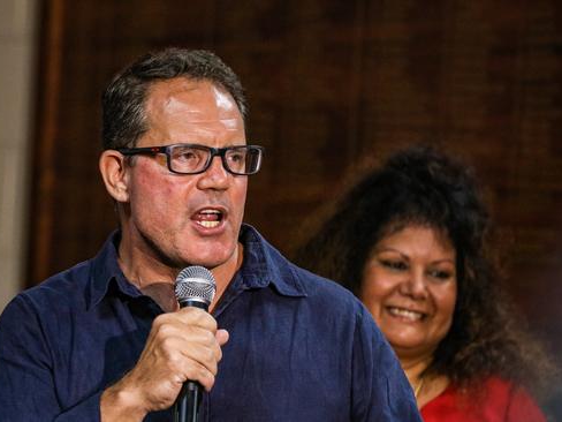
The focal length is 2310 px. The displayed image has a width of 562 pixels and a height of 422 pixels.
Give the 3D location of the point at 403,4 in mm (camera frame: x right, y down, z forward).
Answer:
(420, -708, 7936)

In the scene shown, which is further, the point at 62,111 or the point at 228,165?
the point at 62,111

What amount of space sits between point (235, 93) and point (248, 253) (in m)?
0.27

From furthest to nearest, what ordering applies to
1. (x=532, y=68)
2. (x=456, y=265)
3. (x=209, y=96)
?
(x=532, y=68) → (x=456, y=265) → (x=209, y=96)

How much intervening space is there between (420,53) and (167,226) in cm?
428

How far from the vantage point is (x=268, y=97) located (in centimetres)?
824

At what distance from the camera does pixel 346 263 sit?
6140mm

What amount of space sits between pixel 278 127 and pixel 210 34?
46cm

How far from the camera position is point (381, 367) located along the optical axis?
3.75m

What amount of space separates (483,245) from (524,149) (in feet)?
5.34

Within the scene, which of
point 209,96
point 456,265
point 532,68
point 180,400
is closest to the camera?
point 180,400

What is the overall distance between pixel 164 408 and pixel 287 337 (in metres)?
0.52

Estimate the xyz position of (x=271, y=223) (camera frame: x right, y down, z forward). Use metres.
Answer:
(-0.04, 0.04, 8.27)

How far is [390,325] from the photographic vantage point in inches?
234

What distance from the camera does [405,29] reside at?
792 centimetres

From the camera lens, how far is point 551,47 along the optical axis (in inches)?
299

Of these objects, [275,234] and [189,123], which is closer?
[189,123]

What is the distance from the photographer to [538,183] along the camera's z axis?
7.63 meters

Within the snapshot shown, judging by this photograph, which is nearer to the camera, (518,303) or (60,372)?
(60,372)

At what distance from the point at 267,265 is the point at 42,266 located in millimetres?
4901

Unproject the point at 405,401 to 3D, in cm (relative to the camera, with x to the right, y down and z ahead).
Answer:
(20, 31, 374)

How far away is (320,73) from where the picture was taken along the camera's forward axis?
8.14 metres

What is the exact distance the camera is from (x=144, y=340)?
12.2 feet
